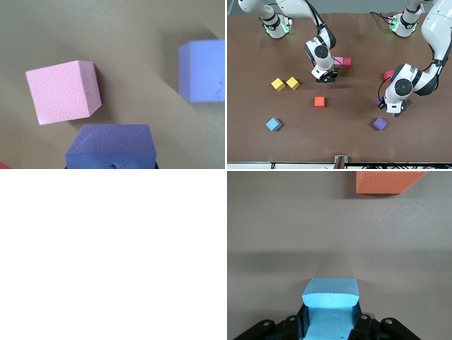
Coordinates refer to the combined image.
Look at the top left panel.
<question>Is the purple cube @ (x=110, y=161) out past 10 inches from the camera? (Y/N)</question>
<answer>N.</answer>
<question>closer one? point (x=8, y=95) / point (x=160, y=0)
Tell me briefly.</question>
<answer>Between point (x=8, y=95) and point (x=160, y=0), the one closer to the camera is point (x=160, y=0).</answer>
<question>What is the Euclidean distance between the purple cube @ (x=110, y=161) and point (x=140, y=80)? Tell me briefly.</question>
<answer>Point (x=140, y=80) lies at a distance from the purple cube @ (x=110, y=161) of about 6.0 inches.</answer>
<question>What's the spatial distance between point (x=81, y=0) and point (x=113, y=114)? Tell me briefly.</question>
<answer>The actual distance between point (x=81, y=0) and point (x=113, y=114) is close to 6.1 inches.</answer>
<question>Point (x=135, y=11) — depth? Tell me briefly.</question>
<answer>Point (x=135, y=11) has a depth from the camera of 9.8 inches.</answer>
